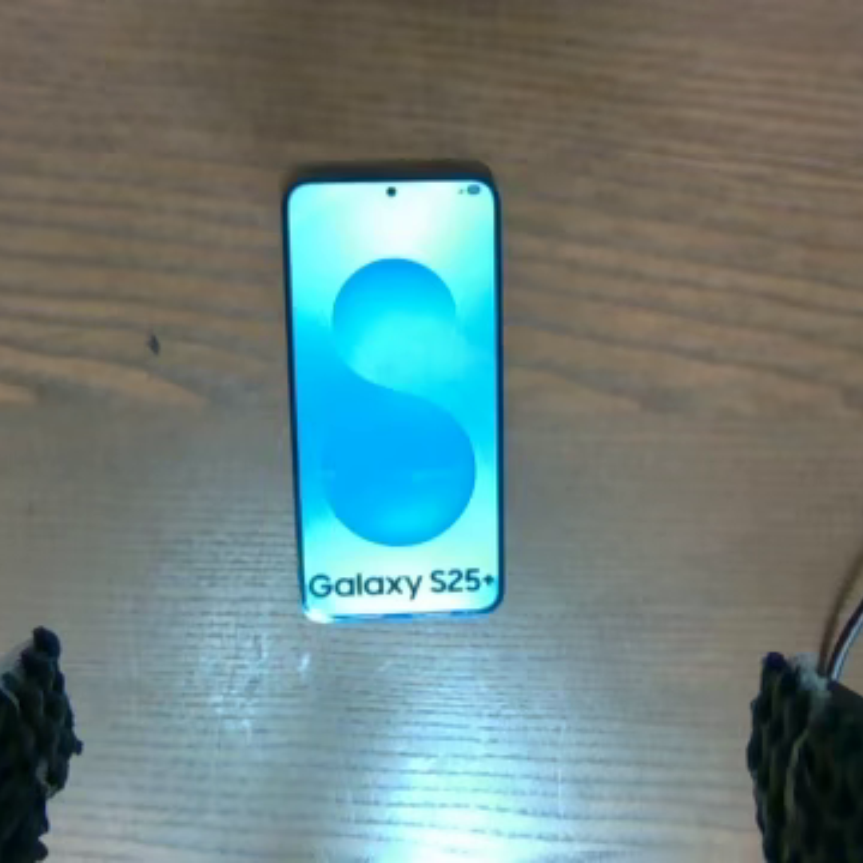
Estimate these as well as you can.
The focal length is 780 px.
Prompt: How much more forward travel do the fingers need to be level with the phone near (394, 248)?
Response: 0.198 m

